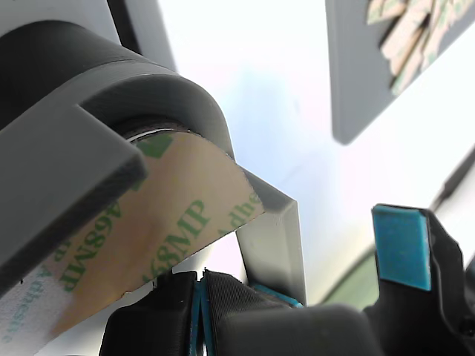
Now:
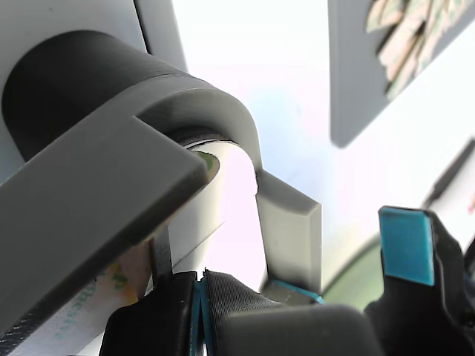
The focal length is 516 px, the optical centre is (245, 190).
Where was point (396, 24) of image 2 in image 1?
[399, 16]
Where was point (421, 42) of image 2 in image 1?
[426, 35]
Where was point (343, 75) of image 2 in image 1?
[343, 68]
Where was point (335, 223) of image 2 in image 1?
[339, 223]
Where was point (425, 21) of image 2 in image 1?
[430, 14]
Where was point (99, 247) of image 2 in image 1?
[22, 246]
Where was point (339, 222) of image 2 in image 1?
[344, 222]
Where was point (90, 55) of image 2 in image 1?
[49, 44]
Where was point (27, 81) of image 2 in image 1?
out of view
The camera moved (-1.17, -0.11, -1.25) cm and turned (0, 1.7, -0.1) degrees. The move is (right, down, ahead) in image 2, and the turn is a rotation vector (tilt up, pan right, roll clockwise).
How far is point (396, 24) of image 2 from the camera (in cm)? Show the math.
Same point in image 1: (399, 16)
Lens distortion: too large to triangulate
Depth by eye ≈ 36.3 cm
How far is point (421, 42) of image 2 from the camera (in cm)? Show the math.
Same point in image 1: (426, 35)
Lens distortion: too large to triangulate
Depth by eye ≈ 40.0 cm
